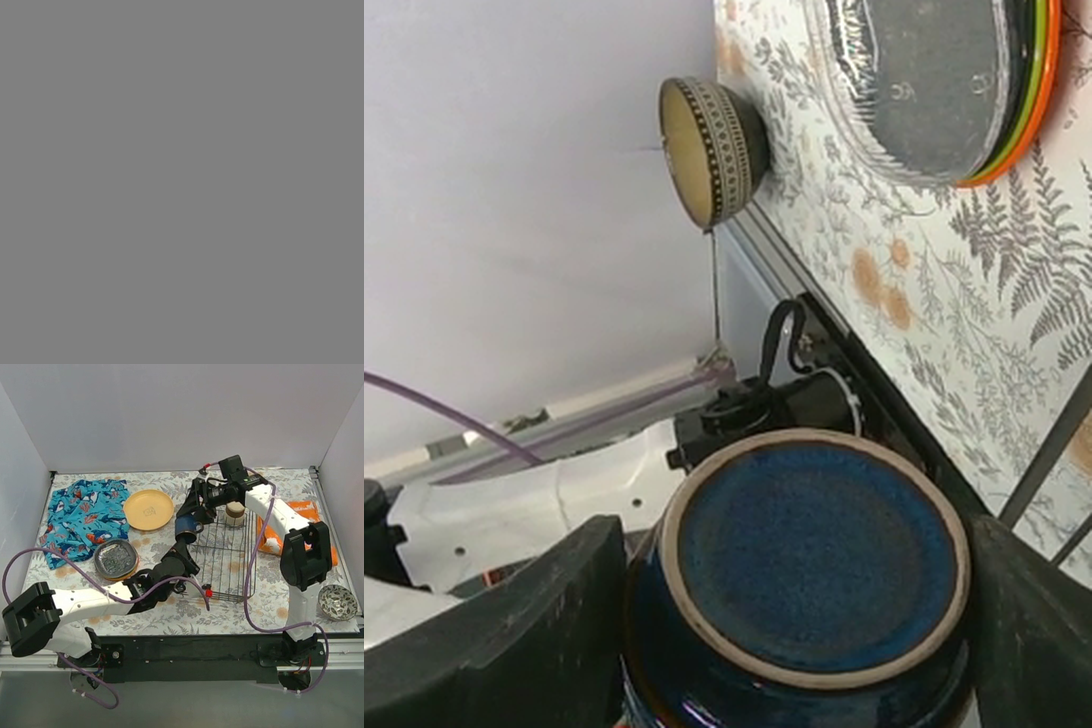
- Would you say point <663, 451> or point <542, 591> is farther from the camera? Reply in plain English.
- When point <663, 451> and point <542, 591> are compared by camera distance, the farther is point <663, 451>.
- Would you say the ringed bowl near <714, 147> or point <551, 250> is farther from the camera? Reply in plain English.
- When the ringed bowl near <714, 147> and point <551, 250> are compared by camera distance, the farther is point <551, 250>.
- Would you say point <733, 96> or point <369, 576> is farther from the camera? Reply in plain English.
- When point <733, 96> and point <369, 576> are compared by camera distance, the farther is point <733, 96>.
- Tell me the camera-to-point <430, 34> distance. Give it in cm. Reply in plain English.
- Point <430, 34> sits 63.5 centimeters from the camera.
